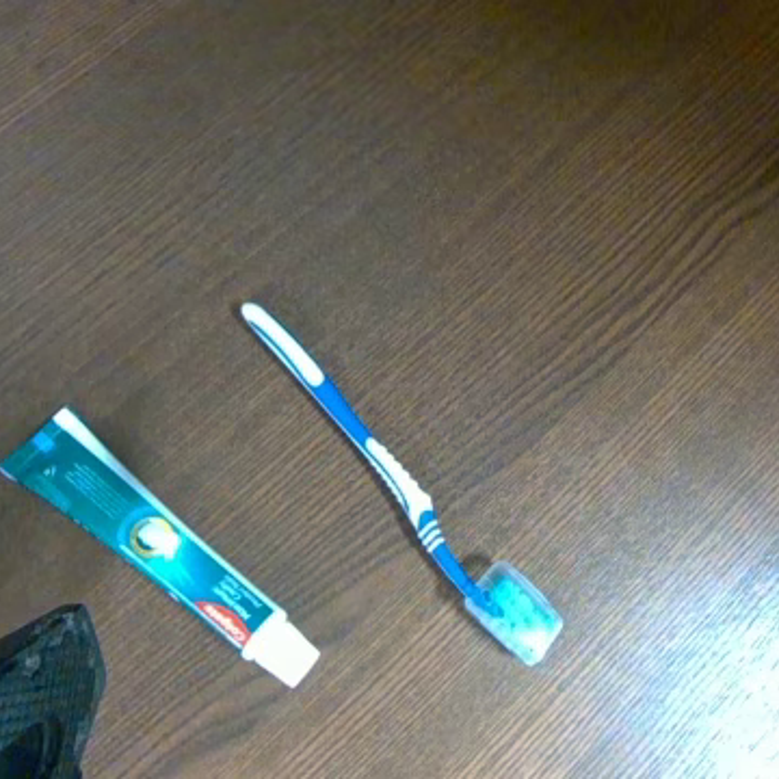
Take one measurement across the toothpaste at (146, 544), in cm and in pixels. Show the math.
Real span ≈ 14.3 cm
Opposite edges: (33, 438), (295, 684)
Span in the image = √((295 − 33)² + (684 − 438)²) = 359 px
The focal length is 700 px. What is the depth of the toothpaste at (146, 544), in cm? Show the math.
Distance from the camera = focal length × real span / span in the image = 700 × 14.3 / 359 = 27.9 cm
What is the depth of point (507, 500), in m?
0.295
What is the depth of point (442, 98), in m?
0.345
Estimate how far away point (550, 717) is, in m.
0.274
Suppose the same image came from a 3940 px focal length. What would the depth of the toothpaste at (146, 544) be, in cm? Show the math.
Distance from the camera = focal length × real span / span in the image = 3940 × 14.3 / 359 = 156.9 cm
